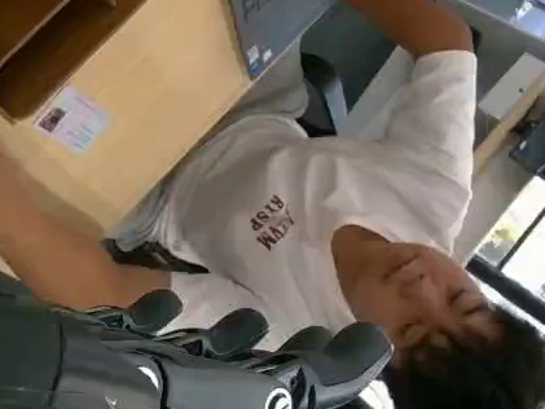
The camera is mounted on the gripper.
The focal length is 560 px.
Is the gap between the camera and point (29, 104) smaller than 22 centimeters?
No
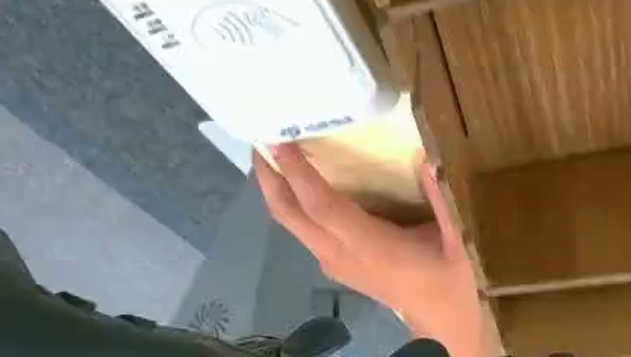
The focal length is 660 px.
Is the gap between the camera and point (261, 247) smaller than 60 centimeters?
No
